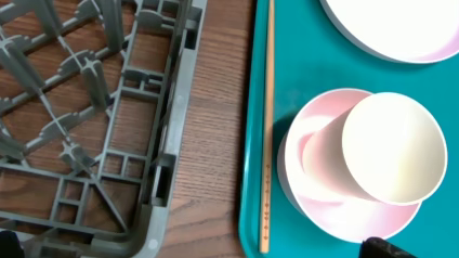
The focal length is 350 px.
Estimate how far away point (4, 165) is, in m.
0.260
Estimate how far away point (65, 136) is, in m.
0.271
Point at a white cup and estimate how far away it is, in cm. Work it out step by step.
Location: (375, 158)
Opposite edges: (374, 94), (374, 200)
Size in pixels = 200 - 94 = 106 px
Physical size ≈ 7.1 cm
Depth = focal length × physical size / size in pixels = 350 × 7.1 / 106 = 23.4 cm
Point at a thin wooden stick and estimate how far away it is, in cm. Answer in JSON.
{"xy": [266, 192], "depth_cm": 30.1}
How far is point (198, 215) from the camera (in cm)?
29.2
